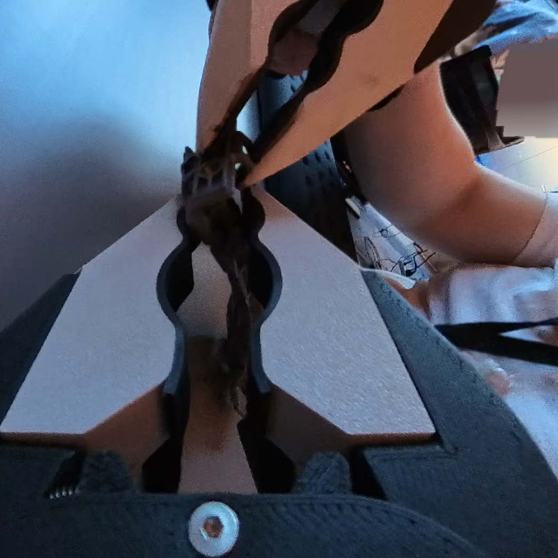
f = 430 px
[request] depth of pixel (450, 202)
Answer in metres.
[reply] around 0.369 m
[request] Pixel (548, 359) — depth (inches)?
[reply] around 12.5 in
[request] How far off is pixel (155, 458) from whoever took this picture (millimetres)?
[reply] around 144 mm
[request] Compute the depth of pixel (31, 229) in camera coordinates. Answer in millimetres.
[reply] around 128 mm
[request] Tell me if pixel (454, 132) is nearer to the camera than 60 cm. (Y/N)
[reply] Y
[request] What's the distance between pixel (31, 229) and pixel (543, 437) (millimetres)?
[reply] around 310 mm
